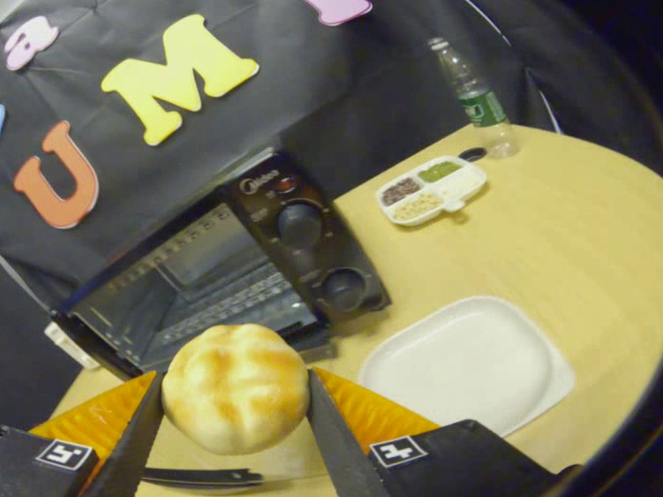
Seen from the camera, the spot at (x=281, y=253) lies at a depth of 253 millimetres.
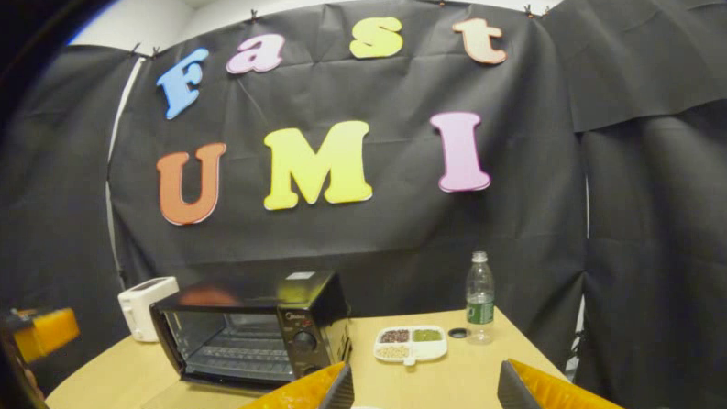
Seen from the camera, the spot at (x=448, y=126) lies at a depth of 921 millimetres.
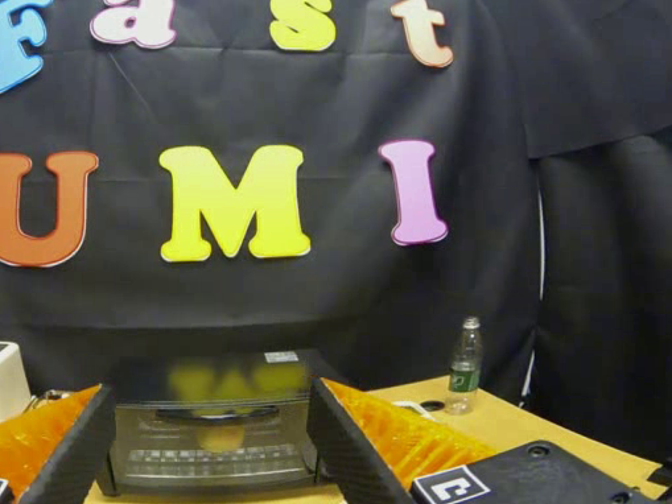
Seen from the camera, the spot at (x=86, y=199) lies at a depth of 758 millimetres.
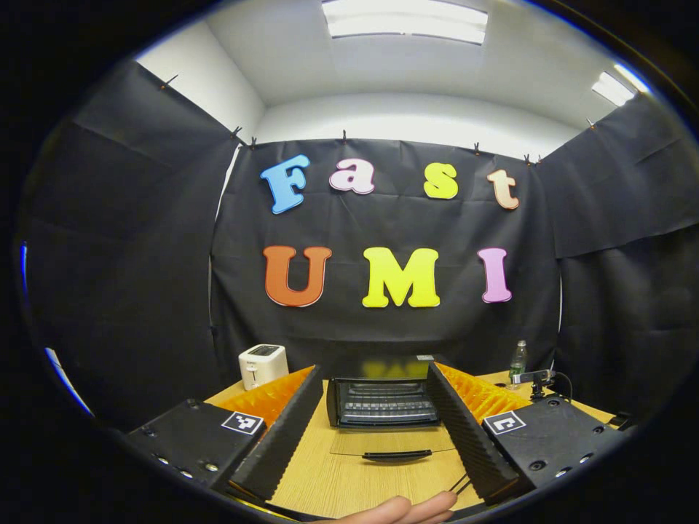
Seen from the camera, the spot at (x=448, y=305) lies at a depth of 887 millimetres.
